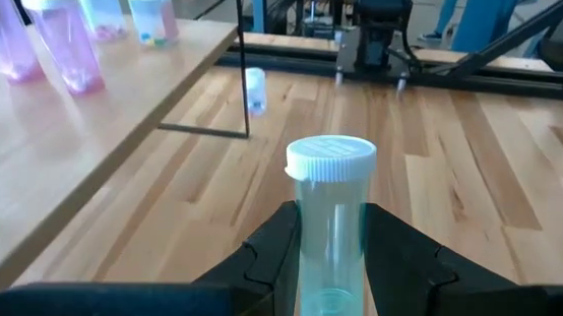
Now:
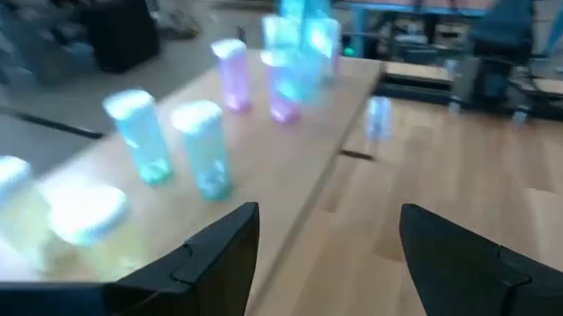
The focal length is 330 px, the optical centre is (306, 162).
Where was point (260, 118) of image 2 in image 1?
[53, 88]
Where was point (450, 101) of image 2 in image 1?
[336, 72]
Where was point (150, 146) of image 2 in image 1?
out of view
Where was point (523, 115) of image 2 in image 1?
[404, 83]
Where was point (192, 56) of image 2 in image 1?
hidden
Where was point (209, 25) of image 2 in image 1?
hidden
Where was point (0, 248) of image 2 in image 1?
out of view
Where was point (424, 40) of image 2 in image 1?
[330, 21]
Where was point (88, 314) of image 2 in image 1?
on the gripper
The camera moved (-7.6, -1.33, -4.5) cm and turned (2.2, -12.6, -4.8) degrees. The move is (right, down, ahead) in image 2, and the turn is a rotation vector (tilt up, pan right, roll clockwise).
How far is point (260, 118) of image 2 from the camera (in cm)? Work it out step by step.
Same point in image 1: (53, 88)
Lens distortion: small
With the camera's turn undone = (53, 88) rotated by (-2.2, 12.6, 4.8) degrees = (160, 94)
Shift in x = 160 − 260 = -100 px
Pixels from centre = 160 − 306 = -146 px
Depth = (focal length × move right − pixels from centre × move ahead) ÷ shift = (330 × (-7.6) − (-146) × (-4.5)) ÷ (-100) = (-2508 − 657) ÷ (-100) = -3165 ÷ (-100) = 31.6 cm
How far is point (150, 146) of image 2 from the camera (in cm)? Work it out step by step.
Same point in image 1: out of view, so can't triangulate
Depth by eye ≈ 22.6 cm
